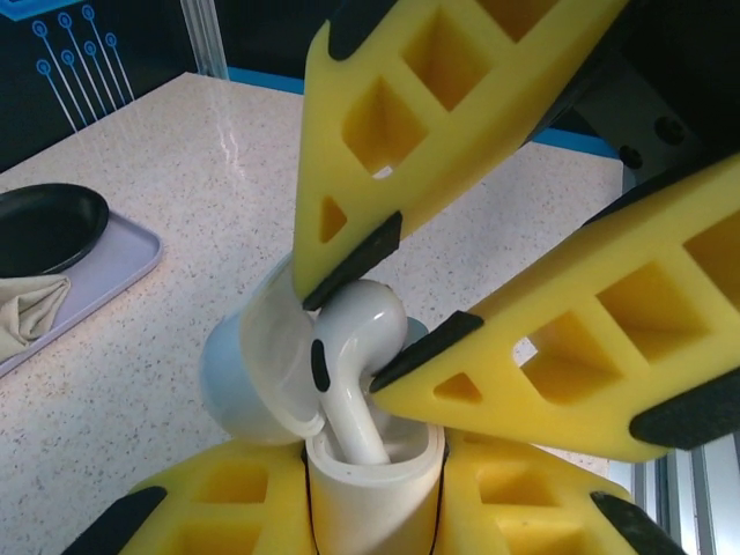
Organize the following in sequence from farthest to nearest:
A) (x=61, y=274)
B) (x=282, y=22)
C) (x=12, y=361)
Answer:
(x=282, y=22)
(x=61, y=274)
(x=12, y=361)

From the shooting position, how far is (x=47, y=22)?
549mm

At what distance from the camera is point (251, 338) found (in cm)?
6.1

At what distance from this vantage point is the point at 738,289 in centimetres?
5.1

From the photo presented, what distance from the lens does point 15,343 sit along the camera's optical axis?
33.3cm

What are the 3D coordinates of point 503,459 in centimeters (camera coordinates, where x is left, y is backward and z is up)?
(-2.0, -6.7, -2.7)

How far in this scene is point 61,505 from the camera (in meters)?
0.281

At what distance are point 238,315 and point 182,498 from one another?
0.082 ft

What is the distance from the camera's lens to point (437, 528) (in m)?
0.066

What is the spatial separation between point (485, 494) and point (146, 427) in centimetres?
31.7

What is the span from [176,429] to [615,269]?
332 millimetres

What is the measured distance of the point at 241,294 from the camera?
1.339 feet

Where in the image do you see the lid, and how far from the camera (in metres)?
(249,370), 0.056 metres

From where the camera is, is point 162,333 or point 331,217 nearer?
point 331,217

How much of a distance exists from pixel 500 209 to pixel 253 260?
271 mm

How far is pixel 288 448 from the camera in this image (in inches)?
2.78

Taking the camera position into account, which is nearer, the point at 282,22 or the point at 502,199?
the point at 502,199

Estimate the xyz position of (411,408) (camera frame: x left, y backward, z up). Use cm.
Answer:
(-0.6, -6.3, -1.9)
